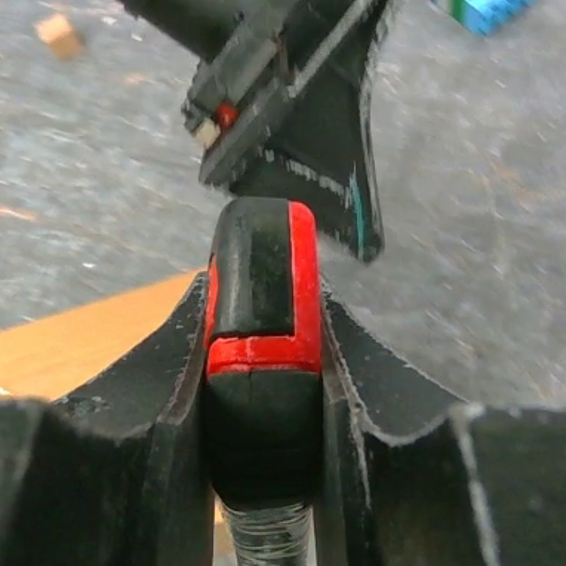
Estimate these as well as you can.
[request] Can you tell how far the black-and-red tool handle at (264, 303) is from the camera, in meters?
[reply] 0.092
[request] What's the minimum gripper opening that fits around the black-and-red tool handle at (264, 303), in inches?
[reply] 0.7
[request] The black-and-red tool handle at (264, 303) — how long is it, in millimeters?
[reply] 45
